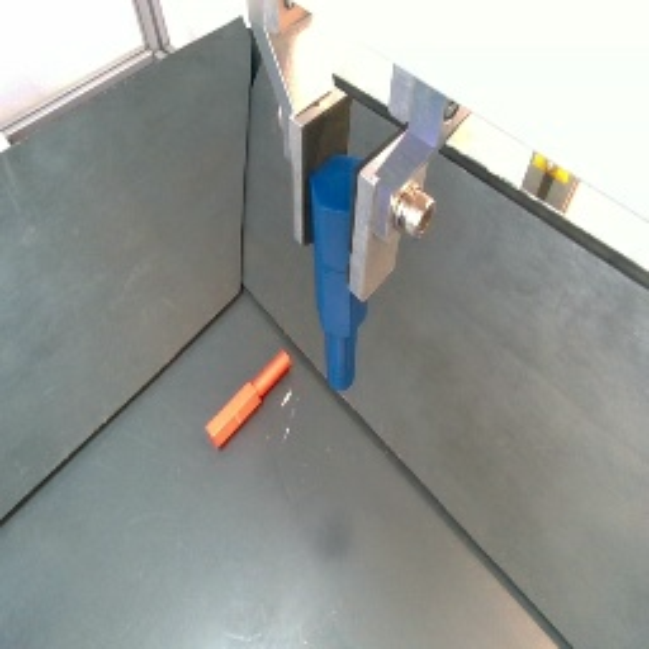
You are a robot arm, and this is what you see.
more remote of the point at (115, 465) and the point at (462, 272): point at (115, 465)
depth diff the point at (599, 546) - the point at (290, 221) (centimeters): -15
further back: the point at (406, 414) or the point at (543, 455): point at (406, 414)
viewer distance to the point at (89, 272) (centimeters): 40
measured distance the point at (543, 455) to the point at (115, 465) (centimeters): 39
